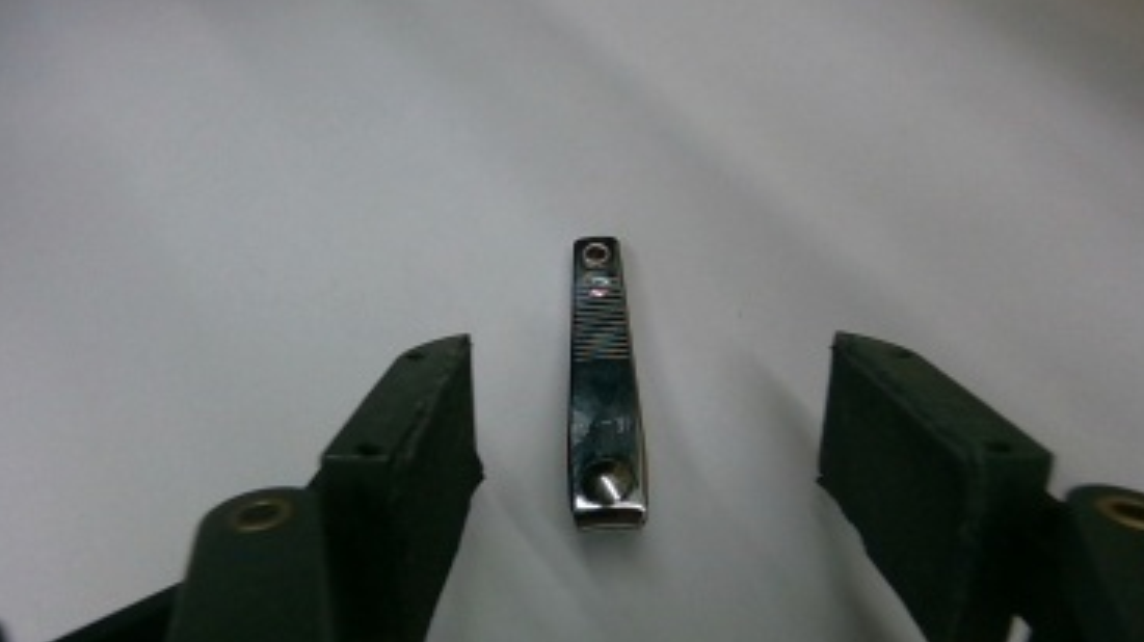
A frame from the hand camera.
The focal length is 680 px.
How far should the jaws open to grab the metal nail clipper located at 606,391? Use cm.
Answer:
around 1.0 centimetres
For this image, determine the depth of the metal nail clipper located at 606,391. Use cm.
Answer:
around 11.1 centimetres
